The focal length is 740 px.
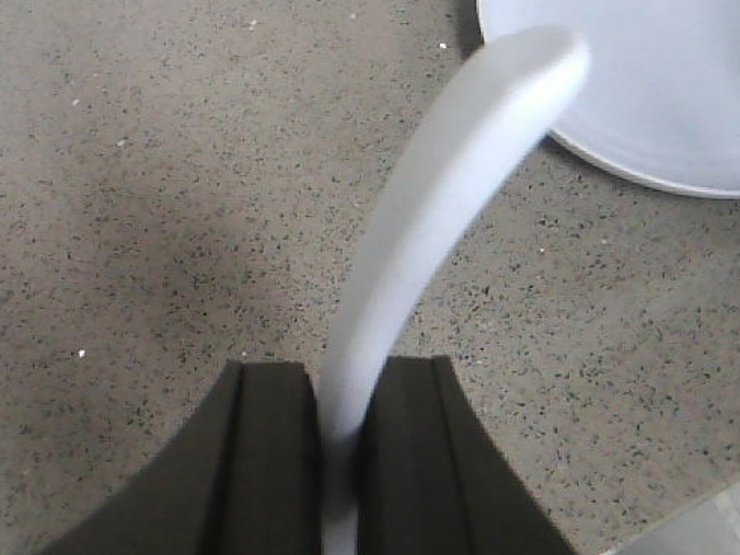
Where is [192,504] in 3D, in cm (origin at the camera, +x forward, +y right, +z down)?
(7.6, -1.8, 2.3)

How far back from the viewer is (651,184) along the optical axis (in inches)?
13.84

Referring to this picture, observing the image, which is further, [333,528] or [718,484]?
[718,484]

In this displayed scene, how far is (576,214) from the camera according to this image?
1.226 ft

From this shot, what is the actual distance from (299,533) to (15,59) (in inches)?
16.60

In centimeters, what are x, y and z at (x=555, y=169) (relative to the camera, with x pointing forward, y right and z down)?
(38.4, 9.5, -5.6)

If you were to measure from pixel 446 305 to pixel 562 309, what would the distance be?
5.4 cm

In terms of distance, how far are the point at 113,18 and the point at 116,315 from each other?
0.19 m

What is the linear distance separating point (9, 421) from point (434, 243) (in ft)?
0.99

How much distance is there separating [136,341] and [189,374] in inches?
1.20

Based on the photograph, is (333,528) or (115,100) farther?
(115,100)

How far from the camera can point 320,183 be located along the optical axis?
1.246 feet

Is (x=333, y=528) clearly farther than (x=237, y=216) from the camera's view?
No

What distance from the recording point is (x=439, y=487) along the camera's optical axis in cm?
8.6

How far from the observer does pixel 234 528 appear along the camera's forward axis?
0.255ft

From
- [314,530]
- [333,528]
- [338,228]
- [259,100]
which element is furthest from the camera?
[259,100]

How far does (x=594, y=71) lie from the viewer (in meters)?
0.38

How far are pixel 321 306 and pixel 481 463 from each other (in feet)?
0.88

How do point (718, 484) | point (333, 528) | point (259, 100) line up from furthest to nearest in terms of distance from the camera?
point (259, 100)
point (718, 484)
point (333, 528)

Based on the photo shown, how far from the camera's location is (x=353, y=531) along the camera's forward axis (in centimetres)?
10.3

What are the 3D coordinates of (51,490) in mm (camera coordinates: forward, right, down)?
(317, -134, 90)

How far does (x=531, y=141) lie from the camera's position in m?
0.08

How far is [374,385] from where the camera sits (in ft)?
0.32
